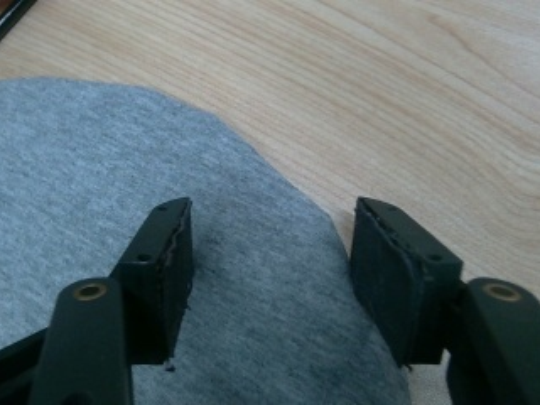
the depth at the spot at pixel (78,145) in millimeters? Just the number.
115
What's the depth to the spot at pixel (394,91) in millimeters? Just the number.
126
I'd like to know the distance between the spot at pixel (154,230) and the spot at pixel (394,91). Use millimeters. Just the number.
93
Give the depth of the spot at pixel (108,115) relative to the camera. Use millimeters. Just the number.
117
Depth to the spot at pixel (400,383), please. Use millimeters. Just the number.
85
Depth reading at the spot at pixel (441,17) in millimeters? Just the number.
133
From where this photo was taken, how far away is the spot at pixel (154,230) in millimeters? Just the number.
77
